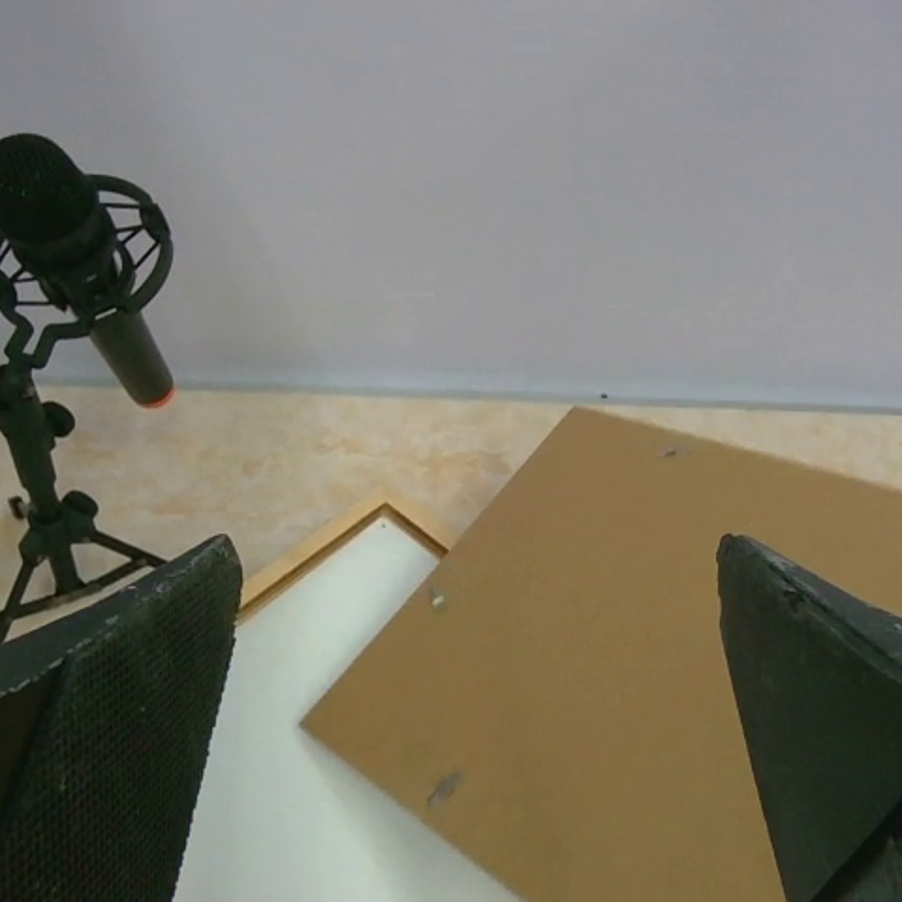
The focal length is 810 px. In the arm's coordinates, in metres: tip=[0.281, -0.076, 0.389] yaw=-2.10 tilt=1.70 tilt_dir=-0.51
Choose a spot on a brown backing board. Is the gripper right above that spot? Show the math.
Brown backing board: pixel (528, 709)
Spot straight below the gripper: below the picture
Offset right in the picture ≈ 0.076 m
Offset up in the picture ≈ 0.137 m
Picture right, in the arm's axes = (cos(yaw), sin(yaw)) = (cos(-2.10), sin(-2.10)) = (-0.505, -0.863)
Picture up, in the arm's axes = (-sin(yaw), cos(yaw)) = (0.863, -0.505)
Move = offset right × picture right + offset up × picture up = 0.076 × (-0.505, -0.863) + 0.137 × (0.863, -0.505) = (0.080, -0.135) m
New position = tip + move = (0.281, -0.076) + (0.080, -0.135) = (0.361, -0.211) m
Length of the move = √(0.080² + (-0.135)²) = 0.157 m
Lined up (within 0.02 m)? 0.157 ≥ 0.02, so no
